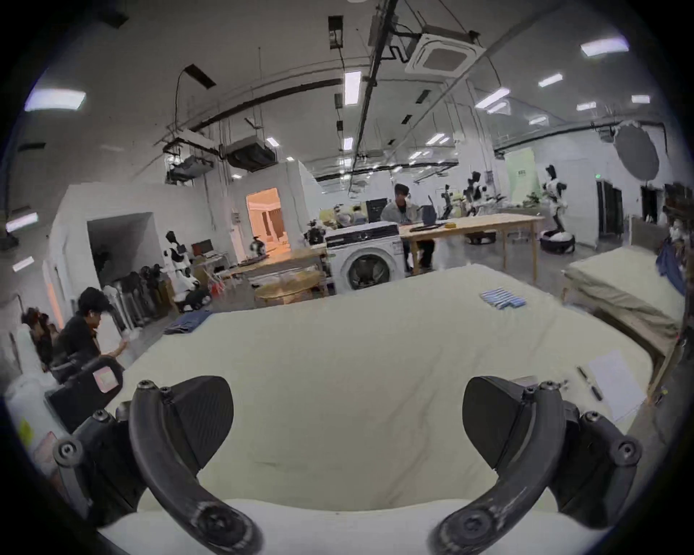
What distance separates pixel x=345, y=325 from the camera (meters)? Round it. Number only. 0.8
Is it more than 5 m from the camera to pixel x=179, y=259? (Y/N) N.
What's the range from the camera to pixel x=389, y=411 (meters)? Round it. Number only. 0.4
